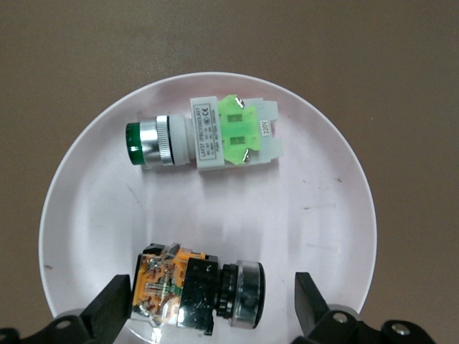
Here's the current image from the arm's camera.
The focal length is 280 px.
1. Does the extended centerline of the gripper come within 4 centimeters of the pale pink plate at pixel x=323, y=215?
no
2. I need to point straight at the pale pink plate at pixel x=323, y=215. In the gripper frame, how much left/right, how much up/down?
7 centimeters right / 4 centimeters up
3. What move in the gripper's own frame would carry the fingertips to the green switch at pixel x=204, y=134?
0 centimeters left / 8 centimeters up / 1 centimeter back
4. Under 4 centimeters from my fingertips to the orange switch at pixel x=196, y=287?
yes
